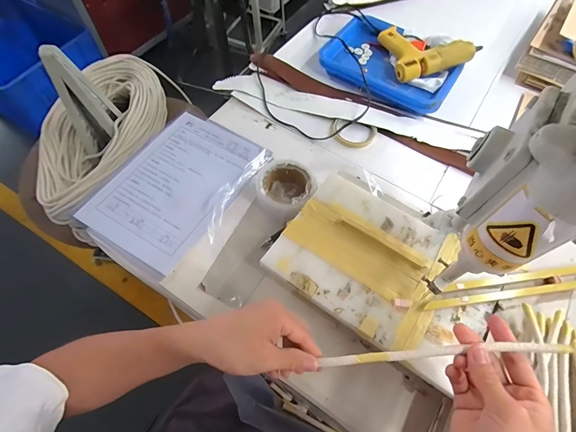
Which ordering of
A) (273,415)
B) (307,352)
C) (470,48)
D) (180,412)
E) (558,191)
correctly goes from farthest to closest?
1. (470,48)
2. (180,412)
3. (273,415)
4. (307,352)
5. (558,191)

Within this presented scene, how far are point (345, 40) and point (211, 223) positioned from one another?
20.92 inches

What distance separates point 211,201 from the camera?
1.795ft

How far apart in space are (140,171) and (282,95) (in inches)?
12.65

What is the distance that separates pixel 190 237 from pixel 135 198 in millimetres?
130

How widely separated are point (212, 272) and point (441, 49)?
642 millimetres

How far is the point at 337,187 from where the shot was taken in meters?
0.508

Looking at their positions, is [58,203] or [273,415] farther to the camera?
[58,203]

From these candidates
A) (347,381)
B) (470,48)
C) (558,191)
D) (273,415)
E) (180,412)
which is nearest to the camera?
(558,191)

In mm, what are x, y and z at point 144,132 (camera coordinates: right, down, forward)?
(-385, -222, 850)

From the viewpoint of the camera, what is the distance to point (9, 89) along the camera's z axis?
3.840ft

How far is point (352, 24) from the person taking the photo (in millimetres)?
758

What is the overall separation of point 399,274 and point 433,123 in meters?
0.378

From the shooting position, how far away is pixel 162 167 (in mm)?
576

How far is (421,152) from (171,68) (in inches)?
52.85

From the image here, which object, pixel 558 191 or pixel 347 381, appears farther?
pixel 347 381

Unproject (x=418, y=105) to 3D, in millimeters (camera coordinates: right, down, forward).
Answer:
(265, -222, 649)

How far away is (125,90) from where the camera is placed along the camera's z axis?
3.053ft

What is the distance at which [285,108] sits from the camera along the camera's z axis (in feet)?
2.174

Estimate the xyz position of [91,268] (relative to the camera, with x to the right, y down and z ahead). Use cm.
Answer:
(-74.1, 19.8, 117.5)

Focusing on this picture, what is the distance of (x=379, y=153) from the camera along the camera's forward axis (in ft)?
2.065

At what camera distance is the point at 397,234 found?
0.473 m

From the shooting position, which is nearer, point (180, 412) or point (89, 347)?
point (89, 347)
